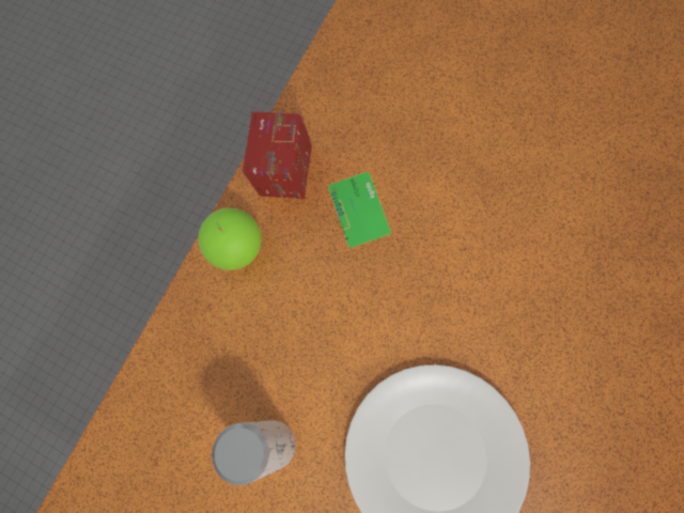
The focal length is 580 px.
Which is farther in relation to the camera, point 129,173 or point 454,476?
point 129,173

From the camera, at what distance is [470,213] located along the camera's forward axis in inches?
27.04

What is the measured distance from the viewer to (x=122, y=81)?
5.693ft

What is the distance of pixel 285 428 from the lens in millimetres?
627

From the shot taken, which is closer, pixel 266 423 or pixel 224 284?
pixel 266 423

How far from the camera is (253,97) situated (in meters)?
1.671

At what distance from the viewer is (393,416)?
0.632 meters

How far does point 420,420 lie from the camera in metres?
0.630

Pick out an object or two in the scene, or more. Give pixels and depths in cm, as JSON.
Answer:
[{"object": "plate", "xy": [436, 446], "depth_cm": 62.1}, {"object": "box", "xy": [278, 155], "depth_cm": 64.5}, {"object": "can", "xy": [252, 450], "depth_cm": 51.5}, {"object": "card", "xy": [359, 210], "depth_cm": 70.3}]

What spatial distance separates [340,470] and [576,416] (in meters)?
0.261

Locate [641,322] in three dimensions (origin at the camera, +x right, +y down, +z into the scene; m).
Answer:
(0.329, 0.072, 0.634)

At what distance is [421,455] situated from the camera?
62.1cm

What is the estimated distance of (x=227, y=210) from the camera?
2.175ft

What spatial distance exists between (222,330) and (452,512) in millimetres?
324

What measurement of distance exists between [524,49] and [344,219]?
31.7 centimetres

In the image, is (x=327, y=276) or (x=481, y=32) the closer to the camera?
(x=327, y=276)

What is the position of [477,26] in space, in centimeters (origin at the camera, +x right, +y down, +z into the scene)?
(17.6, -29.9, 74.9)

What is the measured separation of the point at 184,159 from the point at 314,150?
101.4cm
